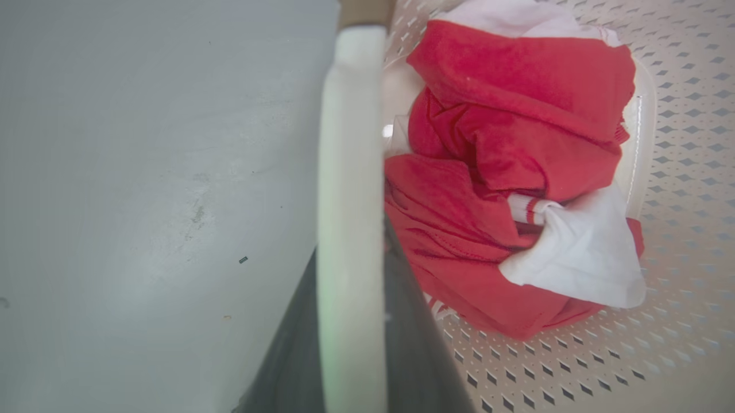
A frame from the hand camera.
additional distance pixel (90,316) beyond pixel (503,55) (centimeters) = 12
proximity winner pixel (320,32) vs pixel (461,302) = pixel (461,302)
pixel (461,302) → pixel (503,55) length (centimeters) = 17
